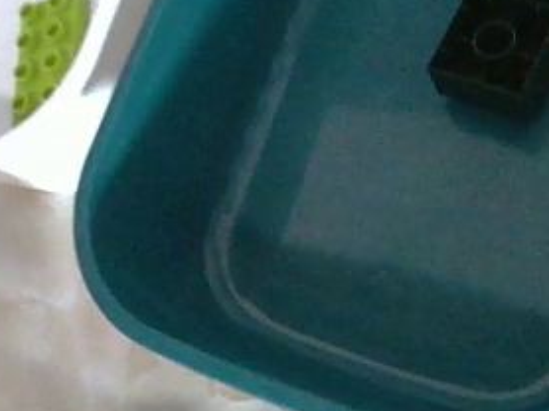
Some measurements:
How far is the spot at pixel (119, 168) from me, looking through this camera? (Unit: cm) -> 24.1 cm
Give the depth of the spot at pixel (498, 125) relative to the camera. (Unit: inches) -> 10.0 in
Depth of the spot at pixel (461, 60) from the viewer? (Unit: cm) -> 24.6 cm
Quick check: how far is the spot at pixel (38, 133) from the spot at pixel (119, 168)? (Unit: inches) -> 1.4 in
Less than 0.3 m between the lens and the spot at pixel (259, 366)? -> yes
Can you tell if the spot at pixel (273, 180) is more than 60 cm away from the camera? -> no
